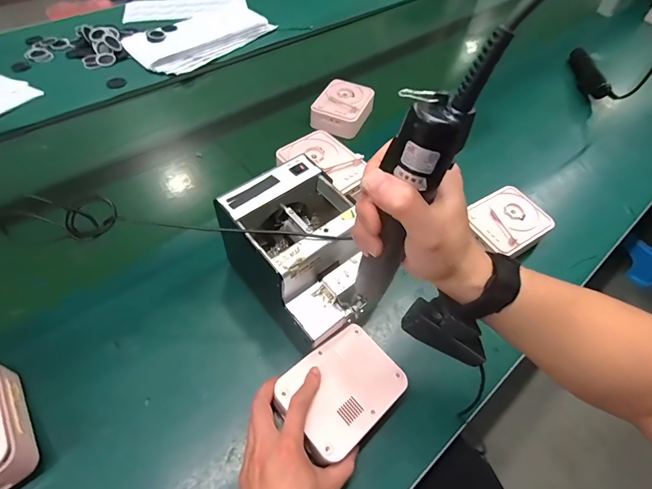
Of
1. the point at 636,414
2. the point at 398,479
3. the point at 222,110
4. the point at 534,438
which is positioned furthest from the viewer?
the point at 534,438

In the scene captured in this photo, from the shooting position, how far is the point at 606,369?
0.295 metres

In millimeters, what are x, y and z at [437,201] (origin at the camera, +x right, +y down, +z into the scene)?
(77, -30, 248)

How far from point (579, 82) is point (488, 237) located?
0.616 metres

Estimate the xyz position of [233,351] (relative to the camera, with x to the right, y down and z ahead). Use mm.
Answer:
(-117, 136, 452)

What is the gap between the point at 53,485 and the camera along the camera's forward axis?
0.362 m

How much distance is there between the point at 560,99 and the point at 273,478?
98.9 cm

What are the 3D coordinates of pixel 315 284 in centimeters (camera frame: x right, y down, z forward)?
(-1.2, 4.7, 41.4)

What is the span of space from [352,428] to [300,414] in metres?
0.059

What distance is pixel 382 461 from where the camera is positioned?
1.294 feet

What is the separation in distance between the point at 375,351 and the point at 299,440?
0.434ft

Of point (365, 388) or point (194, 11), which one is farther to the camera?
point (194, 11)

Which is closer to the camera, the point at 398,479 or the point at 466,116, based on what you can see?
the point at 466,116

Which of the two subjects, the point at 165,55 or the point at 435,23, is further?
the point at 435,23

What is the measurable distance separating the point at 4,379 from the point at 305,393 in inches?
12.42

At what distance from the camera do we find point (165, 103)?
31.07 inches

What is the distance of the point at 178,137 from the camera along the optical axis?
2.712 feet

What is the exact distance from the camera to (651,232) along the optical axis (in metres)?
1.330

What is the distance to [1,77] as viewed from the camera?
0.734 m

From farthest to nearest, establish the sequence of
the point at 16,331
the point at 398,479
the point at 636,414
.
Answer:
the point at 16,331, the point at 398,479, the point at 636,414

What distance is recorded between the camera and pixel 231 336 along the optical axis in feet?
1.513

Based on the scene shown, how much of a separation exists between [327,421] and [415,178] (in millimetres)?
264

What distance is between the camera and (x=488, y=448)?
1.116 metres
